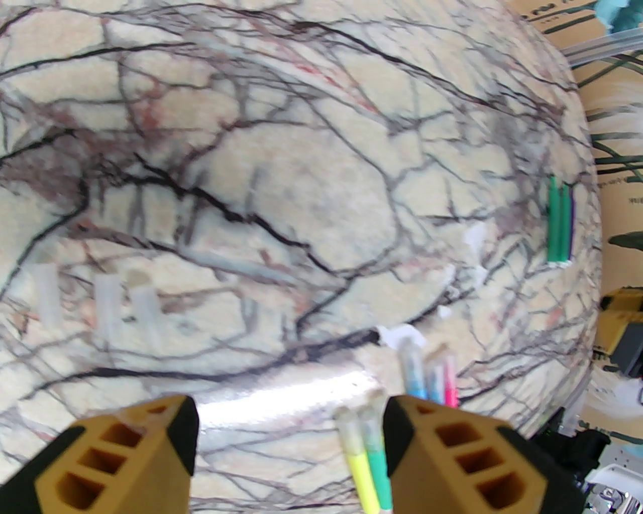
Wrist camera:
Pulled directly away from the camera, would the teal pen at 371,421 lead the way ahead of the green pen at 554,195?
[a] yes
[b] no
b
Hand placement for shoving the pen cap at 347,420 toward the gripper: left or right side of it, from the camera's view?
[a] right
[b] left
a
To line the teal pen at 371,421 up vertically with the green pen at 554,195 in the picture, must the teal pen at 371,421 slide to the right?
[a] no
[b] yes
b
A horizontal scan of the image sees the pen cap at 347,420 before the green pen at 554,195. At which edge, left or right, does the scan finish?
[a] right
[b] left
a
If the camera fired its flash, would the green pen at 554,195 catch more of that light than the teal pen at 371,421?
[a] no
[b] yes
a
